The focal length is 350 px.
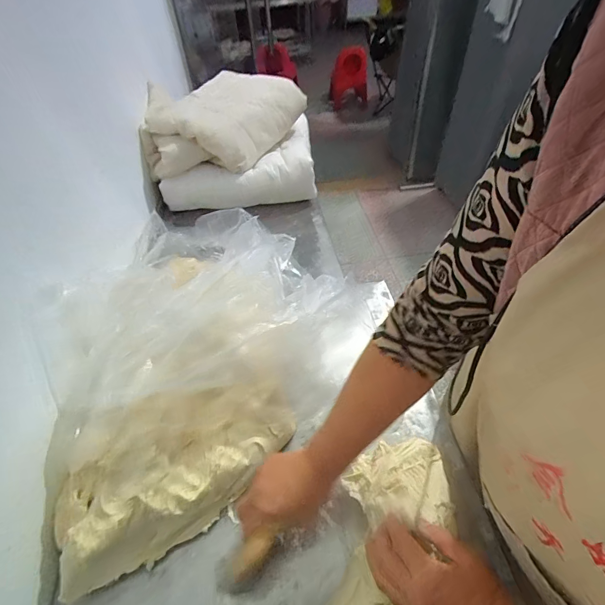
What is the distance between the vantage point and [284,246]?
941 millimetres

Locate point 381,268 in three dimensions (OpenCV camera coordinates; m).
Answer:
(0.454, -0.197, 2.031)

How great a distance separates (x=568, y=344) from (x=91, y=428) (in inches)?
20.85

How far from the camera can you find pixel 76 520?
0.446 meters

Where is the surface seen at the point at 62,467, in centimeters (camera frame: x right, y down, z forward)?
(-33.5, 23.0, 49.2)

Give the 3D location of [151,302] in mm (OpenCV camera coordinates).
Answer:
(-239, 0, 560)

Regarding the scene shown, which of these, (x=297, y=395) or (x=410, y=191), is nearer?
(x=297, y=395)

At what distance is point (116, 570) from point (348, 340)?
1.478ft

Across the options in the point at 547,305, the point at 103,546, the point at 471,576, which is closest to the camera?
the point at 547,305

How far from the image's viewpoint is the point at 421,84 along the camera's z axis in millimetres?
2228

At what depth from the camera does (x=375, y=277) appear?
6.395 feet

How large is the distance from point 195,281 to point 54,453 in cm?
33.7

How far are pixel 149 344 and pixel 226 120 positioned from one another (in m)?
0.766

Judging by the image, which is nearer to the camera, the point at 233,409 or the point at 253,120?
the point at 233,409

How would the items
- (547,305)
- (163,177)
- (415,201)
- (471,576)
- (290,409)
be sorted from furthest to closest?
1. (415,201)
2. (163,177)
3. (290,409)
4. (471,576)
5. (547,305)

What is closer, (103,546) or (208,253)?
(103,546)

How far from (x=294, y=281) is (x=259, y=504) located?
0.511 metres

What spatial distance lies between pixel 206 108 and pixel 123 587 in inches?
42.64

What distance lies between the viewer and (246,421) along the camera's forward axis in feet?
1.772

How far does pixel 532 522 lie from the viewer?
25.8 cm

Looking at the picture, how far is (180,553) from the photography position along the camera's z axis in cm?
48.6

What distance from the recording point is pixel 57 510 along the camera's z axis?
0.483 metres

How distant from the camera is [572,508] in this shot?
193 millimetres
